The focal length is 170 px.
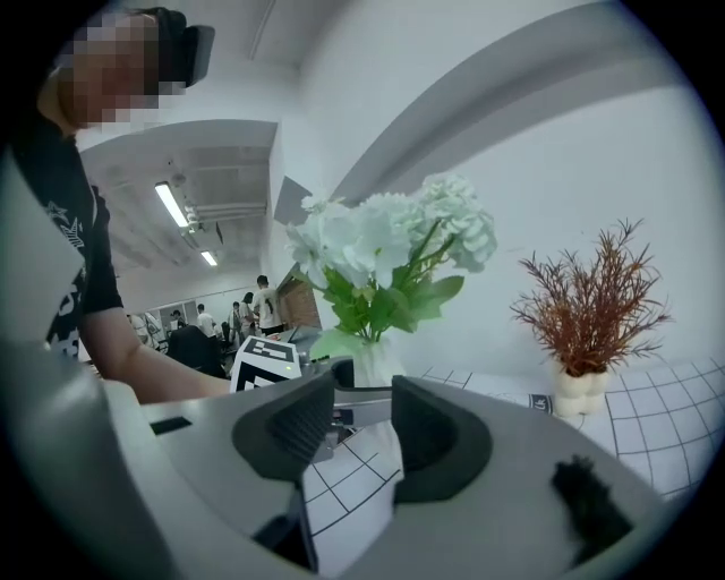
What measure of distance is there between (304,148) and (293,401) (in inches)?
40.58

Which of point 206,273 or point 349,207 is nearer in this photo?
point 349,207

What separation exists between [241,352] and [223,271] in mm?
5378

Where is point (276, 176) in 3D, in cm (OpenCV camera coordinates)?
(-47.6, -62.6, 77.5)

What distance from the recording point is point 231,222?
9.613ft

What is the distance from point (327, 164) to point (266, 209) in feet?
8.329

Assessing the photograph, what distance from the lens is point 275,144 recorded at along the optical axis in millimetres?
753

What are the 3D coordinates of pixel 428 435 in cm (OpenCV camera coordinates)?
(3.2, 7.2, 6.7)

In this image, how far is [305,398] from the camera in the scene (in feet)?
0.249

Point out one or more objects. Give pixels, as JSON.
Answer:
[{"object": "flowers", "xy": [385, 238]}]

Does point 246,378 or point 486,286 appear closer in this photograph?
point 246,378

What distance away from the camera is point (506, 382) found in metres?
0.289

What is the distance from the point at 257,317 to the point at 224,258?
9.033 ft

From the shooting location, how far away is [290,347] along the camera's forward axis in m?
0.213

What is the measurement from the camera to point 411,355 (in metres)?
0.721

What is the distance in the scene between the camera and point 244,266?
4.281 metres

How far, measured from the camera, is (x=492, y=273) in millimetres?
409

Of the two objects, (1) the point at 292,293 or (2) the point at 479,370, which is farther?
(1) the point at 292,293
